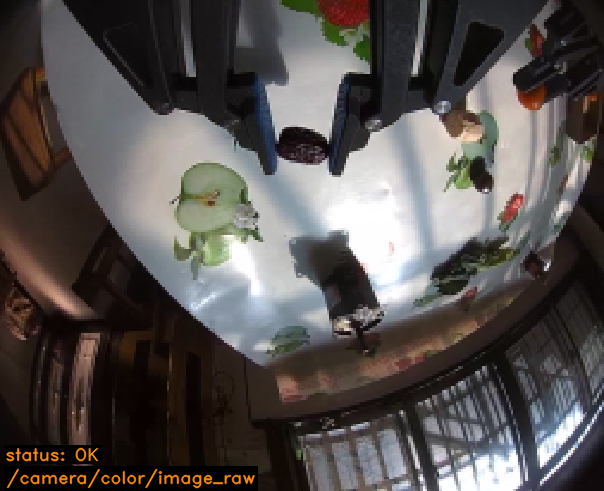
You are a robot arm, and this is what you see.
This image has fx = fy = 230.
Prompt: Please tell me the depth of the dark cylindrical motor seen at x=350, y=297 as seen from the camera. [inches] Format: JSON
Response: {"result_in": 8.9}

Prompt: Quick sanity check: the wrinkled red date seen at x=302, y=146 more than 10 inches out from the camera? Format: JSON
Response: {"result": false}

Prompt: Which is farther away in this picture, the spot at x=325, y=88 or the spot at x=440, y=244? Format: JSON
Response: {"result": "spot at x=440, y=244"}

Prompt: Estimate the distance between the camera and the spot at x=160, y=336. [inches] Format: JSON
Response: {"result_in": 34.8}

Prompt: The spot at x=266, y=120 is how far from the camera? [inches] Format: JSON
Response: {"result_in": 3.3}

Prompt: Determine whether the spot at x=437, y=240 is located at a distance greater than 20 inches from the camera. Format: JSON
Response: {"result": false}

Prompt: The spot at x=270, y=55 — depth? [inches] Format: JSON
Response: {"result_in": 4.4}

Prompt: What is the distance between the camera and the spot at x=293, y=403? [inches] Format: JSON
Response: {"result_in": 34.1}

